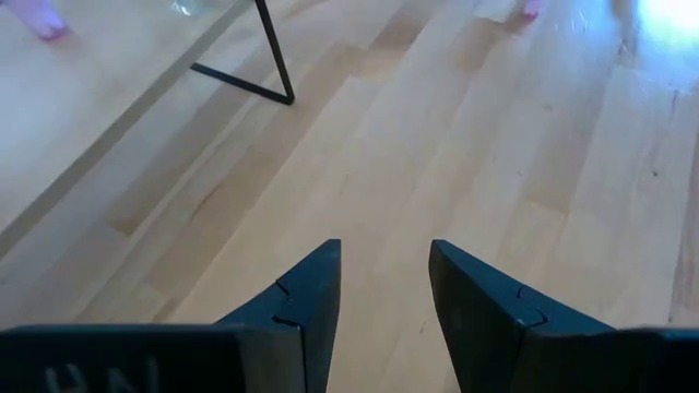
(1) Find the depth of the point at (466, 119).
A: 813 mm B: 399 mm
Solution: B
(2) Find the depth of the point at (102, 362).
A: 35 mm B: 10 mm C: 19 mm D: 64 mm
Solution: A
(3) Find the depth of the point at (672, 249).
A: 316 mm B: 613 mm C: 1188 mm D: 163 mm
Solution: A
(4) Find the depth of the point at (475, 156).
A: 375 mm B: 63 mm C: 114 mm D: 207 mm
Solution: A
